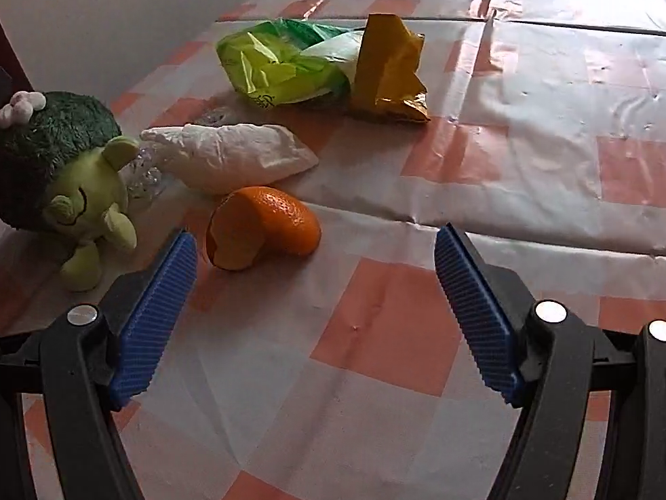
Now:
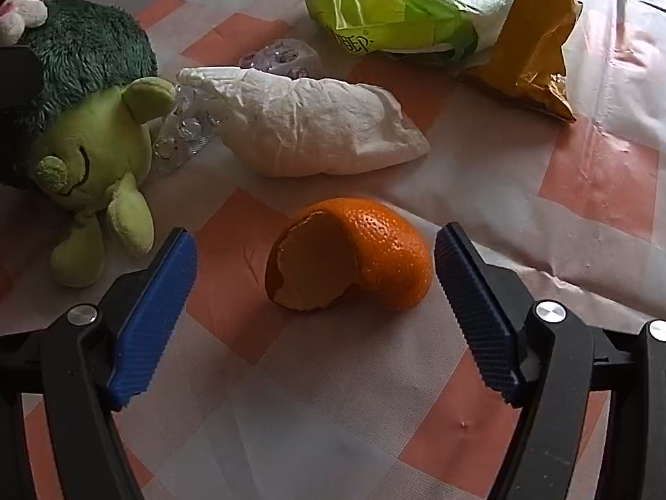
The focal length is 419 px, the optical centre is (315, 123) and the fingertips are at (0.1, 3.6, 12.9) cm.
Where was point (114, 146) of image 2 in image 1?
[102, 185]
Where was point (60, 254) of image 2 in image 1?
[68, 266]
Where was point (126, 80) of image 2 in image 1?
[104, 142]
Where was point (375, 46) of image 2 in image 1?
[277, 100]
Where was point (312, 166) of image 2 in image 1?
[236, 180]
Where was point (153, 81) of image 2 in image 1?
[121, 138]
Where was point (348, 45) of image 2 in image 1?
[258, 103]
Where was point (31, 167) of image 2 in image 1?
[45, 206]
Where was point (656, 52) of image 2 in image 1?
[515, 56]
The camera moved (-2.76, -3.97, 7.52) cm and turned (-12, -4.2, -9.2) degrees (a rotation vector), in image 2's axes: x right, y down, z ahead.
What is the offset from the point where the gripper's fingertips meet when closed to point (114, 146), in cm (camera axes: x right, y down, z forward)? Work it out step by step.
Same point in image 1: (102, 185)
Lens distortion: large, but it mostly cancels out here
Corrected for the turn = (102, 185) rotated by (12, 4.2, 9.2) degrees = (139, 65)
Parallax in y = 65 - 146 = -81 px
Pixels from centre = 65 - 123 = -58 px
Depth = (focal length · move down - pixels from centre · move ahead) / parallax = (419 · (-3.97) - (-58) · 7.52) / (-81) = (-1663.43 - (-436.16)) / (-81) = -1227.27 / (-81) = 15.2 cm
Right of the camera ≈ -8.0 cm
Down from the camera ≈ 0.9 cm
Offset = (right, down, depth) - fingertips = (-8.0, 0.9, 15.2) - (0.1, 3.6, 12.9) = (-8.1, -2.7, 2.3) cm
If I closed now, would that point be between the fingertips? no
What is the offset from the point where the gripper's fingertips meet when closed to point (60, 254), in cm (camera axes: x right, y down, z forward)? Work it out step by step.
Same point in image 1: (68, 266)
Lens distortion: large, but it mostly cancels out here
Corrected for the turn = (68, 266) rotated by (12, 4.2, 9.2) degrees = (105, 135)
Parallax in y = 135 - 254 = -119 px
Pixels from centre = 135 - 123 = 12 px
Depth = (focal length · move down - pixels from centre · move ahead) / parallax = (419 · (-3.97) - 12 · 7.52) / (-119) = (-1663.43 - 90.24) / (-119) = -1753.67 / (-119) = 14.7 cm
Right of the camera ≈ -10.8 cm
Down from the camera ≈ 5.5 cm
Offset = (right, down, depth) - fingertips = (-10.8, 5.5, 14.7) - (0.1, 3.6, 12.9) = (-10.9, 1.9, 1.8) cm
If I closed now, would that point be between the fingertips? no
